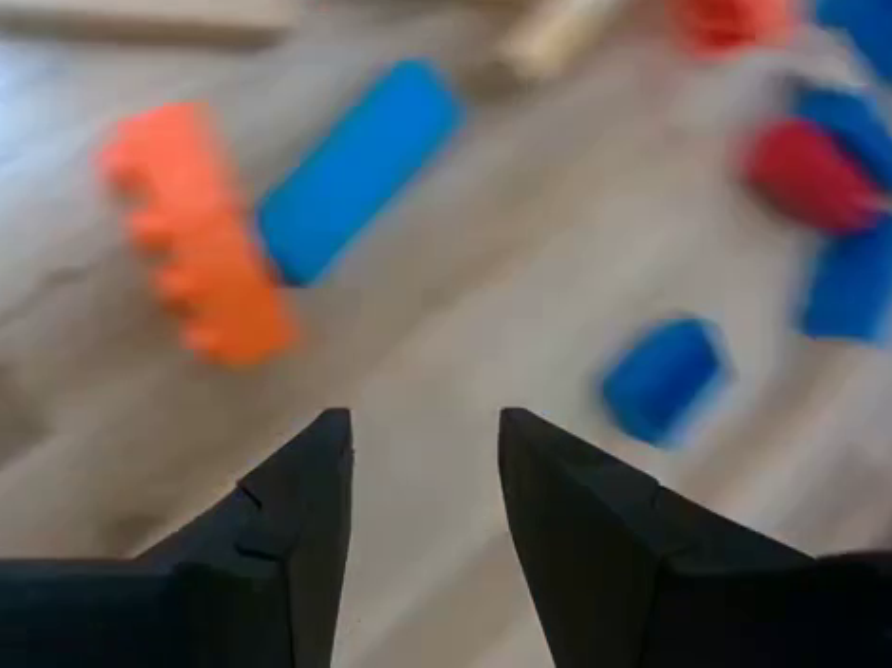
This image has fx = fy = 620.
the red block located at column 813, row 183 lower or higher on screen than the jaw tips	higher
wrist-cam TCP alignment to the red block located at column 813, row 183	right: 0.19 m, up: 0.03 m
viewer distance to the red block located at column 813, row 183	0.27 m
